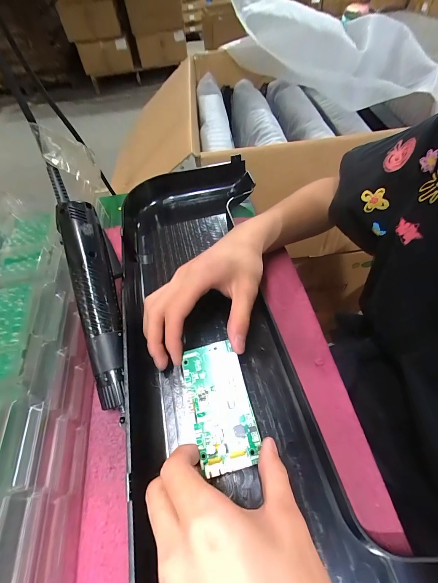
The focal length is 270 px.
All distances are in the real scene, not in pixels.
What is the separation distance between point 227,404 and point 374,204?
0.269m

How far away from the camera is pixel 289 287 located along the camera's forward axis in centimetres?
31.1

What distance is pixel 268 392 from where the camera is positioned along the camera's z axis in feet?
0.788

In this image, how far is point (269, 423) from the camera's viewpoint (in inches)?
8.89

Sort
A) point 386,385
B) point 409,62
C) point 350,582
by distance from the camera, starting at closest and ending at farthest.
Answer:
point 350,582 → point 386,385 → point 409,62

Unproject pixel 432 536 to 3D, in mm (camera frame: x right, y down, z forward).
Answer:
(194, 223, 245)

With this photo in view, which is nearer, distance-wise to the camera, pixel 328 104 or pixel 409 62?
pixel 409 62

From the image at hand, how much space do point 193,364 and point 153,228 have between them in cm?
22.9

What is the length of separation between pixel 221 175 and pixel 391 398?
37.9 cm

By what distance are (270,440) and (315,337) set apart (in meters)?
0.113

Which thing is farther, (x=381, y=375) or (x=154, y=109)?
(x=154, y=109)

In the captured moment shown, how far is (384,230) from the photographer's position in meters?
0.320

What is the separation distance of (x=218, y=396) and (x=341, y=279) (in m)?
0.639

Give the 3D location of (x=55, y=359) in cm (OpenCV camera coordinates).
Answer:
(-14.1, 5.9, 23.3)

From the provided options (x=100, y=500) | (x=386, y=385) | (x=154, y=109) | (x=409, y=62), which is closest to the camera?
(x=100, y=500)

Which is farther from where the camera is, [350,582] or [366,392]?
[366,392]

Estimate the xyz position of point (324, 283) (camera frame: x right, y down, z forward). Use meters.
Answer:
(0.294, -0.022, 0.750)

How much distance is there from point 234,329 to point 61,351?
150 mm

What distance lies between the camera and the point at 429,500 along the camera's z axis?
26.3 cm

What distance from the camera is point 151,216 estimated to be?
15.36 inches

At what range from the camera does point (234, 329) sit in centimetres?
23.5

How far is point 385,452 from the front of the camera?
0.307 metres

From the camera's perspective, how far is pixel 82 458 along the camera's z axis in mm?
225
